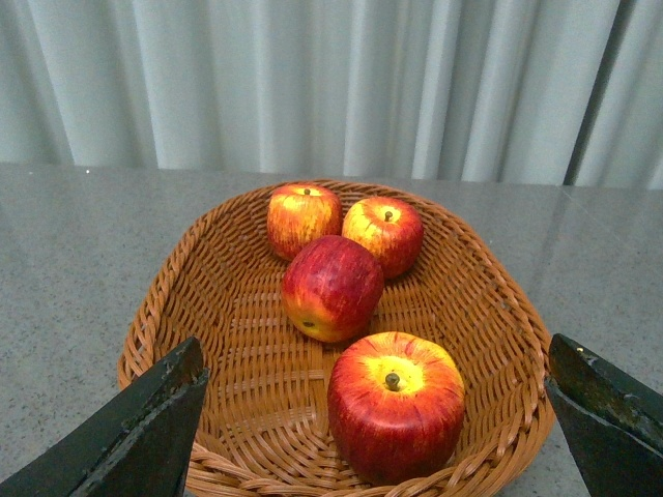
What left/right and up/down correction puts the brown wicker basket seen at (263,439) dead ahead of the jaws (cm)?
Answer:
Approximately 4.7 cm left and 13.6 cm down.
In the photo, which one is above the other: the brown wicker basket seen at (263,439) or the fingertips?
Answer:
In the photo, the fingertips are above the brown wicker basket seen at (263,439).
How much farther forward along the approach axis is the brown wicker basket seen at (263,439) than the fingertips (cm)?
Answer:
Roughly 7.1 cm ahead of the tips.
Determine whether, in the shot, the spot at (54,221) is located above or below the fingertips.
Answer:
In the shot, the spot at (54,221) is above the fingertips.
